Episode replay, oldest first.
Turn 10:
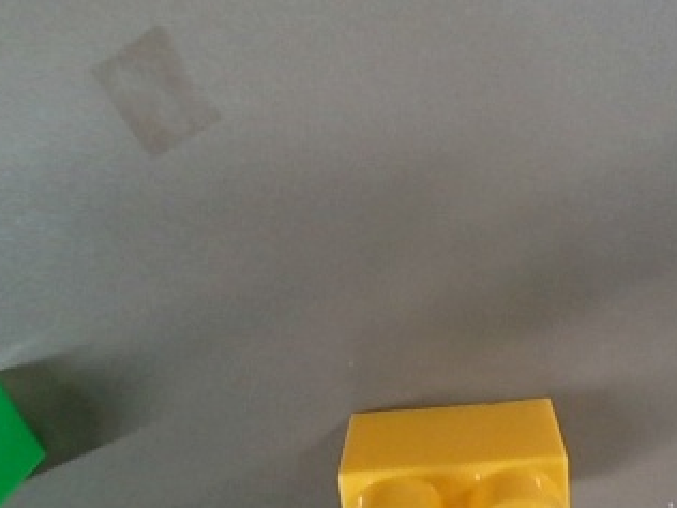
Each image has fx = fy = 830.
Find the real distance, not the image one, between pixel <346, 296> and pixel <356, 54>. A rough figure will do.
About 70 millimetres.
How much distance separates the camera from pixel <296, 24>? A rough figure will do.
About 230 millimetres.
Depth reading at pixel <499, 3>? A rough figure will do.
About 222 millimetres.
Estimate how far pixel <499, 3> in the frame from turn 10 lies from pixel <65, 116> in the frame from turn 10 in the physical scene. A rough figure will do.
About 125 millimetres.
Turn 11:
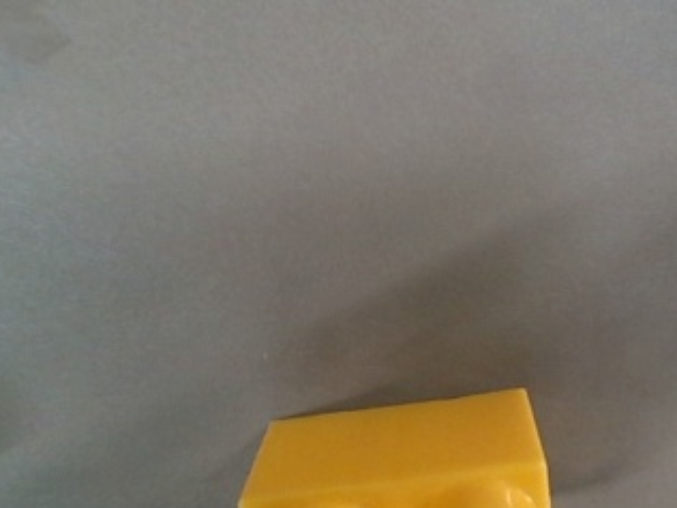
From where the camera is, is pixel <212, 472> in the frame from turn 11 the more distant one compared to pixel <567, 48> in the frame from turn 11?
Yep.
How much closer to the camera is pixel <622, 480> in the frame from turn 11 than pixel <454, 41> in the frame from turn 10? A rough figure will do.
31 millimetres.
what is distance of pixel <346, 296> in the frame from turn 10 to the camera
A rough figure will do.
About 248 millimetres.
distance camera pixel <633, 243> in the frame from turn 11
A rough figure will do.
About 183 millimetres.
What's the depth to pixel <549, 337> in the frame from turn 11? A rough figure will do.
About 190 millimetres.
